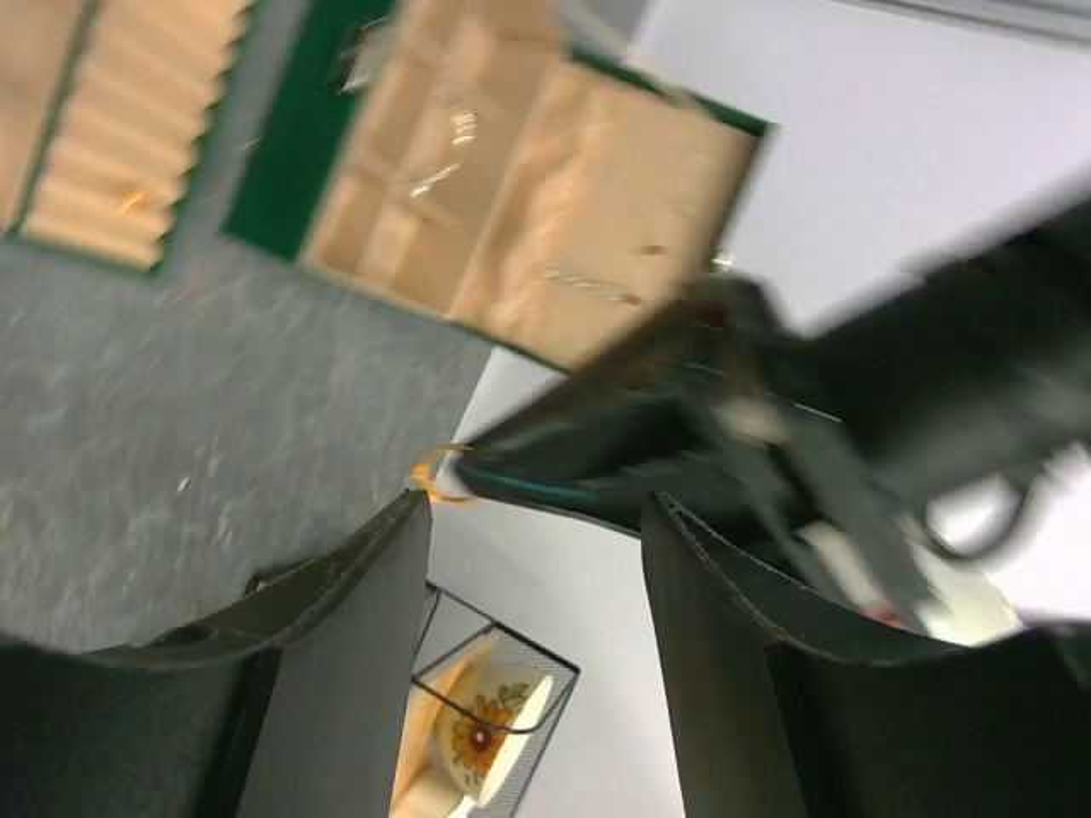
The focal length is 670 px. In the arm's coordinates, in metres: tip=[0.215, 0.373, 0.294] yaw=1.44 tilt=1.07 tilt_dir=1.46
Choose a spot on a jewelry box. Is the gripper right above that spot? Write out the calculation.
Jewelry box: at (461, 166)
Where the gripper would land: left of the image
Gap right in the image ≈ 0.317 m
Gap up in the image ≈ -0.132 m
Image right, in the arm's axes = (cos(yaw), sin(yaw)) = (cos(1.44), sin(1.44)) = (0.130, 0.991)
Image up, in the arm's axes = (-sin(yaw), cos(yaw)) = (-0.991, 0.130)
Move = gap right × image right + gap up × image up = 0.317 × (0.130, 0.991) + (-0.132) × (-0.991, 0.130) = (0.172, 0.297) m
Target = tip + move = (0.215, 0.373) + (0.172, 0.297) = (0.387, 0.670) m
Distance to move = √(0.172² + 0.297²) = 0.343 m
Lined up (within 0.02 m)? 0.343 ≥ 0.02, so no
